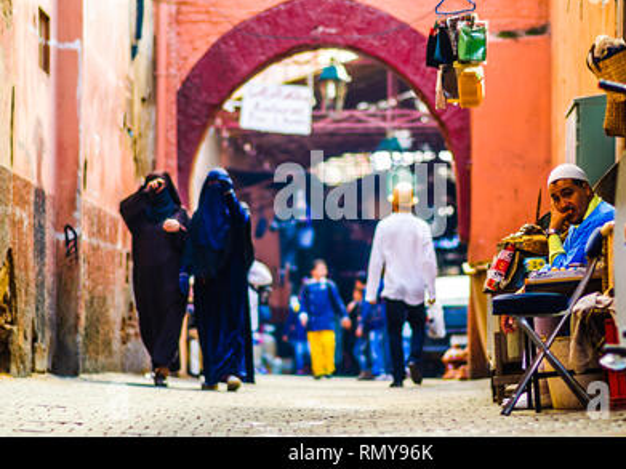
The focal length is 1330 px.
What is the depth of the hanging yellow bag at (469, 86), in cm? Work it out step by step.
Opposite edges: (469, 64), (472, 108)
Physical span ~ 37.0 cm
Span in pixels = sqrt((472 - 469)**2 + (108 - 64)**2) = 44 px
Depth = focal length * physical span / span in pixels = 1330 * 37.0 / 44 = 1118.4 cm
